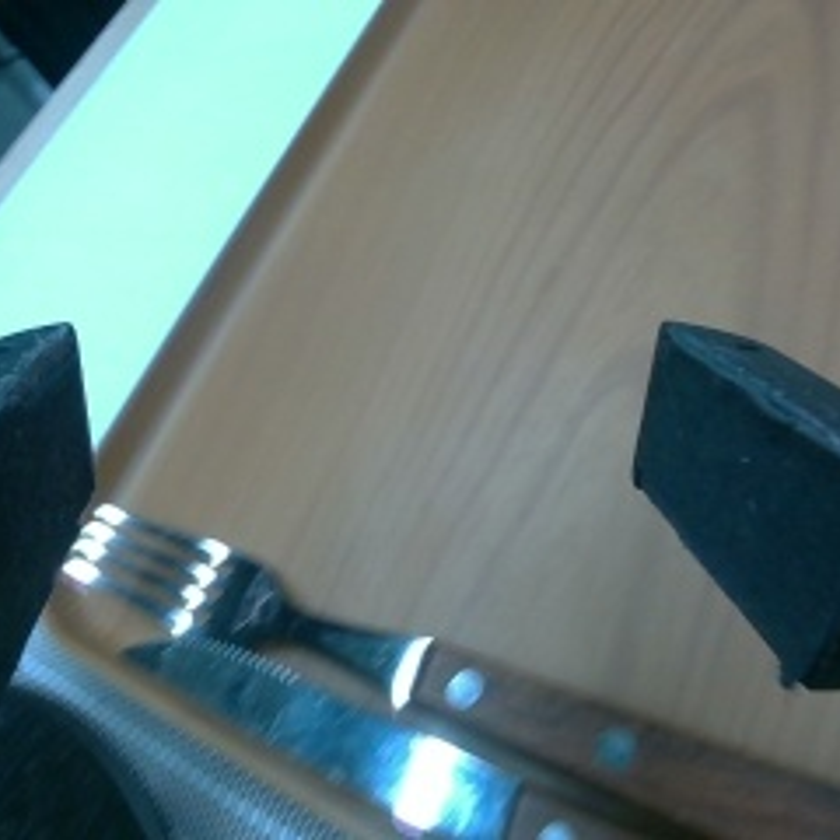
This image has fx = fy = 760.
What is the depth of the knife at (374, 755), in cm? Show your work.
True size ≈ 1.5 cm
Edges: (357, 794), (391, 721)
Size in the image = sqrt((391 - 357)^2 + (794 - 721)^2) = 81 px
Distance from the camera = focal length * true size / size in the image = 760 * 1.5 / 81 = 14.1 cm
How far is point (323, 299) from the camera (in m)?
0.23
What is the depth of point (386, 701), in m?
0.15
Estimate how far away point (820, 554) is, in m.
0.07
